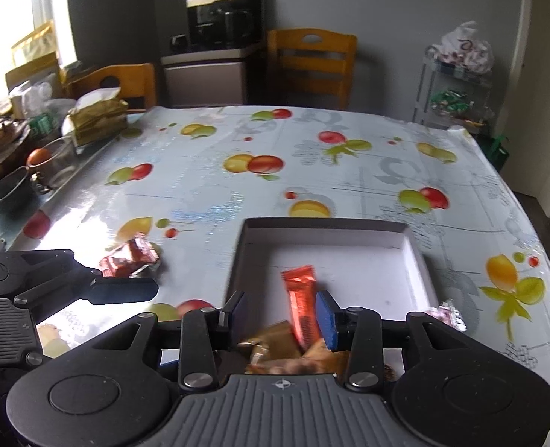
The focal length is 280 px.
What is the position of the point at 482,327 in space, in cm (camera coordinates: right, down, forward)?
(22.7, 11.4, 23.0)

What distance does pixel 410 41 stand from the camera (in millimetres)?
1058

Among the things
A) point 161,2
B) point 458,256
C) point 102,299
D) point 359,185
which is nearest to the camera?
point 102,299

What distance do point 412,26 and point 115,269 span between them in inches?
59.57

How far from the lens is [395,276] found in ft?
0.948

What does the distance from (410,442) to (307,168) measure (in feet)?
1.431

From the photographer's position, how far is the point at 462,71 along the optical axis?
903 mm

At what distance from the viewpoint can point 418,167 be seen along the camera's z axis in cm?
45.3

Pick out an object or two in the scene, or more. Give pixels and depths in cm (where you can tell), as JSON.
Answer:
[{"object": "red-wrapped snack", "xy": [129, 259], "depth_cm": 29.7}, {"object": "shallow white box", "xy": [414, 252], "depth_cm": 27.9}, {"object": "wire rack", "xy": [455, 88]}, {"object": "tissue pack", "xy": [96, 120], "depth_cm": 53.6}, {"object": "orange snack bar", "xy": [301, 295], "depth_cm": 26.2}, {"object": "small pink-silver wrapper", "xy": [447, 313], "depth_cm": 20.4}]

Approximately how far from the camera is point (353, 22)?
108.2 cm

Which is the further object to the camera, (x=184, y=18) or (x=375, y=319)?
(x=184, y=18)

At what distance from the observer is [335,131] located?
546 mm

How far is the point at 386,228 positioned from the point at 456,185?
0.751ft

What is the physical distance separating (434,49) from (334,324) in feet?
4.556

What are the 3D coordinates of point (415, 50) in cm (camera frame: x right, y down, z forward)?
(69.7, -87.8, 108.2)

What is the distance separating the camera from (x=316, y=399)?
1.88 inches

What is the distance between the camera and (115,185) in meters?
0.441
